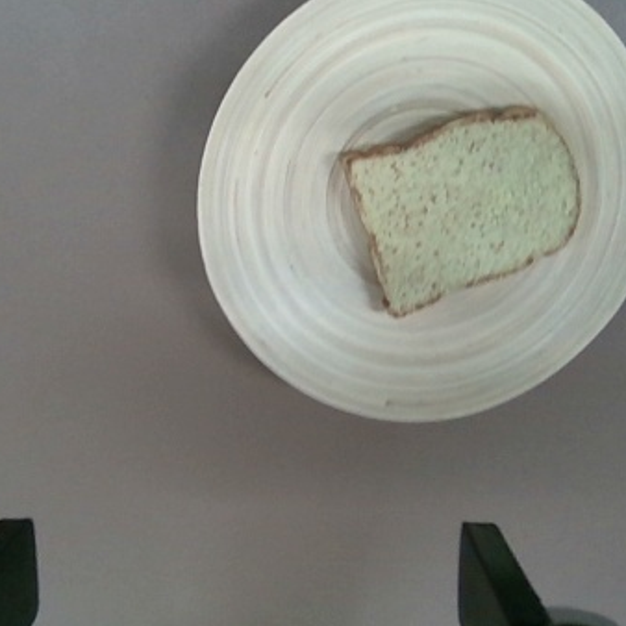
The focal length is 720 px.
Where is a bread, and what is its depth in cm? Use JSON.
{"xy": [462, 202], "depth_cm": 47.4}
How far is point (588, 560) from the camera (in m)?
0.63
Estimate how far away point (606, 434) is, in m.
0.58
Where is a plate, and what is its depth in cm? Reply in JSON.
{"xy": [417, 43], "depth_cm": 44.3}
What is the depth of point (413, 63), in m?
0.45
